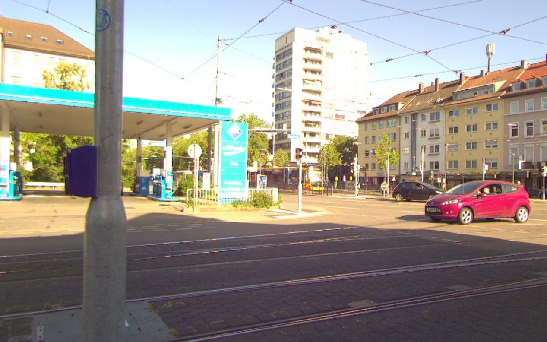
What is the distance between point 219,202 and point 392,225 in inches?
335

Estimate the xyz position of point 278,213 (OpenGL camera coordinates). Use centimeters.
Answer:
(20, -169, -1728)

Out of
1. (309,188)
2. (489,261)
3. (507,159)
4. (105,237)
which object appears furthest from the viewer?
(507,159)

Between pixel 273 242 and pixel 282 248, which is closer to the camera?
pixel 282 248

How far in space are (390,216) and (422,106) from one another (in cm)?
6421

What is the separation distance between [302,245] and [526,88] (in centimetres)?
6216

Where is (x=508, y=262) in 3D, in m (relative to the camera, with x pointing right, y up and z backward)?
(3.93, -1.48, -6.92)

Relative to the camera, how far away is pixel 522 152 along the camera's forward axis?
59274 mm

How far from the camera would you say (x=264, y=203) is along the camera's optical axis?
1988cm

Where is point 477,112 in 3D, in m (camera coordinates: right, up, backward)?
(32.09, 8.81, -65.68)

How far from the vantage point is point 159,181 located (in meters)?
25.6

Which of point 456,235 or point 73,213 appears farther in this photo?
point 73,213

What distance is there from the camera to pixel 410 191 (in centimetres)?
3109

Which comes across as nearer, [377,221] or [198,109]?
[377,221]

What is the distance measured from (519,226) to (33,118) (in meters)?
27.8

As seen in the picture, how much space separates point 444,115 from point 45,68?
59.4 m

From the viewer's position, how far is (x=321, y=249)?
809cm

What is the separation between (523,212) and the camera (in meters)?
15.0

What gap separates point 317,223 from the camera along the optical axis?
13295 mm

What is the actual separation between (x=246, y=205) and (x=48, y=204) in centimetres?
834

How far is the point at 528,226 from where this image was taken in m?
12.6

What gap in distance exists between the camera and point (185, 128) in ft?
101

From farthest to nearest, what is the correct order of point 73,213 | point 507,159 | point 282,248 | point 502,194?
point 507,159 > point 73,213 > point 502,194 > point 282,248
